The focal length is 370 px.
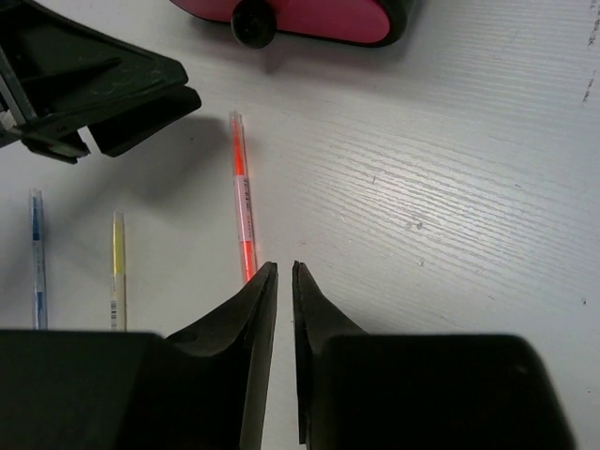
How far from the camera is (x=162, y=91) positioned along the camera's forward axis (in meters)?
0.209

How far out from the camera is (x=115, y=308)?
0.294 metres

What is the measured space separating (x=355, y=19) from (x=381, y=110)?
0.056m

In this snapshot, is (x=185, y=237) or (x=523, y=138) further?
(x=185, y=237)

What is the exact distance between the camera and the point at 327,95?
256 mm

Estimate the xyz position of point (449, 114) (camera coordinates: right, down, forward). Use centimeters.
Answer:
(9.2, -7.1, 22.4)

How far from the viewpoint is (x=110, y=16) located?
0.352 metres

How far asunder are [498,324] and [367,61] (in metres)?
0.185

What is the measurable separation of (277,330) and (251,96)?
0.174m

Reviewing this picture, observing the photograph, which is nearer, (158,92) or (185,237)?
(158,92)

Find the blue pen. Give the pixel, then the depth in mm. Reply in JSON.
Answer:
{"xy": [36, 258], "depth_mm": 344}

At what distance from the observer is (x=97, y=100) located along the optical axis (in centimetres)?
19.7

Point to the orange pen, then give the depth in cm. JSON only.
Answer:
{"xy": [241, 197], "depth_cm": 26.4}

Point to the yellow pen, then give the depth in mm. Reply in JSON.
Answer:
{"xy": [117, 267], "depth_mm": 300}

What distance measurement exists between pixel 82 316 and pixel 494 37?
1.223 ft

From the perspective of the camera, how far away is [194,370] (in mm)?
45

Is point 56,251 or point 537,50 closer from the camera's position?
point 537,50

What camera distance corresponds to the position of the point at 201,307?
27.1 cm

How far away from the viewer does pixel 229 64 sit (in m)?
0.291

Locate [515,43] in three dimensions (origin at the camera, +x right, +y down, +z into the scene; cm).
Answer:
(12.8, -11.1, 21.6)
